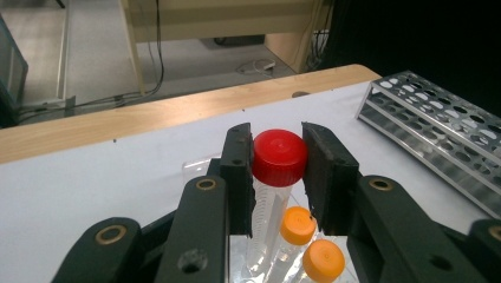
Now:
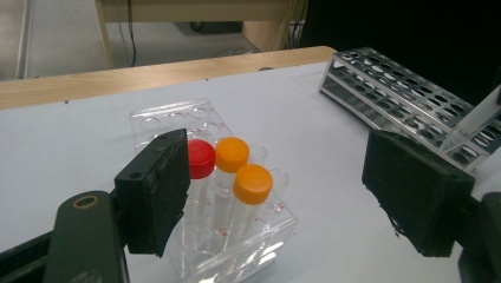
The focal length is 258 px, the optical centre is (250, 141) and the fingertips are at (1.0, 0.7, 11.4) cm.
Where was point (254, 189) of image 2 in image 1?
[326, 269]
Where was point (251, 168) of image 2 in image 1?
[319, 243]
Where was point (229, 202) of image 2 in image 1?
[290, 267]
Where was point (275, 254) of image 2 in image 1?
out of view
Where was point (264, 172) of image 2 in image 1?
[335, 250]
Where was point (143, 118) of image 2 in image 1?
[194, 168]
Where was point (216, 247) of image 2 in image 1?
out of view
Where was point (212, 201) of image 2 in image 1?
[273, 262]
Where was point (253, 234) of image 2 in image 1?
out of view
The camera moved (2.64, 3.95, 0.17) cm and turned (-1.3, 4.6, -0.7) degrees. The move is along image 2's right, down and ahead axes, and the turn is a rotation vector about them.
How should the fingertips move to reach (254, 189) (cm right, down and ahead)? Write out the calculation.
In image 1: (326, 269)
Lens distortion: small
Without the rotation = (326, 269) rotated by (1.3, -4.6, 0.7) degrees = (302, 260)
Parallax in y = 260 − 189 = 71 px
Pixels from centre = 260 − 141 = 119 px
Depth = (focal length × move down − pixels from centre × move ahead) / parallax = (258 × 3.95 − 119 × 0.17) / 71 = (1019.1 − 20.23) / 71 = 998.87 / 71 = 14.1 cm
Right of the camera = (x − centre x) × depth / focal length = (254 − 250) × 14.1 / 258 = 0.2 cm
Down from the camera = (y − centre y) × depth / focal length = (189 − 141) × 14.1 / 258 = 2.6 cm
Offset = (right, down, depth) − fingertips = (0.2, 2.6, 14.1) − (1.0, 0.7, 11.4) = (-0.8, 1.9, 2.7) cm
Between the fingers? no
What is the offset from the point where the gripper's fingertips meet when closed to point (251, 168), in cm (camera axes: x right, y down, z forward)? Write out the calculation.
In image 1: (319, 243)
Lens distortion: small
Without the rotation = (319, 243) rotated by (1.3, -4.6, 0.7) degrees = (296, 235)
Parallax in y = 235 − 168 = 67 px
Pixels from centre = 235 − 141 = 94 px
Depth = (focal length × move down − pixels from centre × move ahead) / parallax = (258 × 3.95 − 94 × 0.17) / 67 = (1019.1 − 15.98) / 67 = 1003.12 / 67 = 15.0 cm
Right of the camera = (x − centre x) × depth / focal length = (251 − 250) × 15.0 / 258 = 0.1 cm
Down from the camera = (y − centre y) × depth / focal length = (168 − 141) × 15.0 / 258 = 1.6 cm
Offset = (right, down, depth) − fingertips = (0.1, 1.6, 15.0) − (1.0, 0.7, 11.4) = (-0.9, 0.9, 3.6) cm
Between the fingers? no
